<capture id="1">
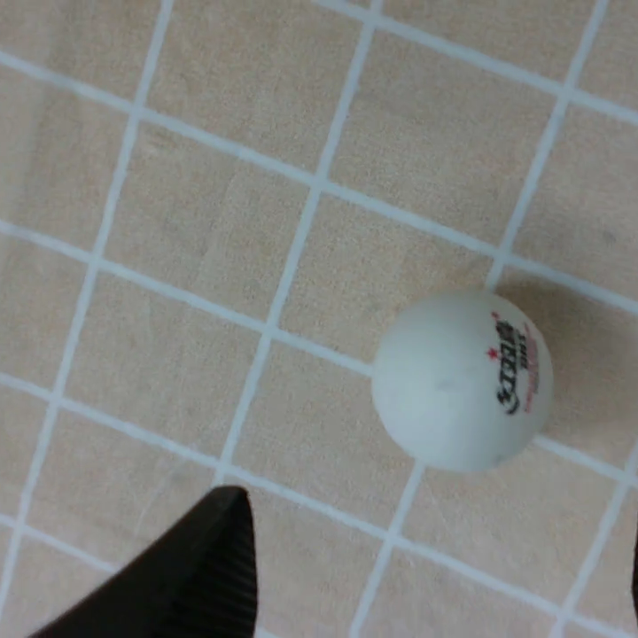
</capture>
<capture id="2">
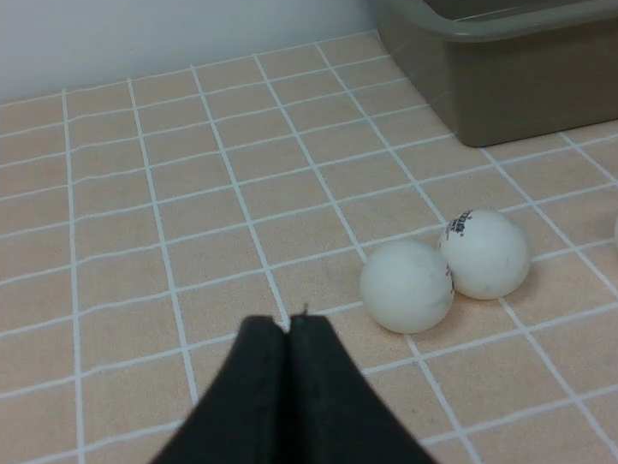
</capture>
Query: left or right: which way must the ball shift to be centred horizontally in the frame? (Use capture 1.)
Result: left
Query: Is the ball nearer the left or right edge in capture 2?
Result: right
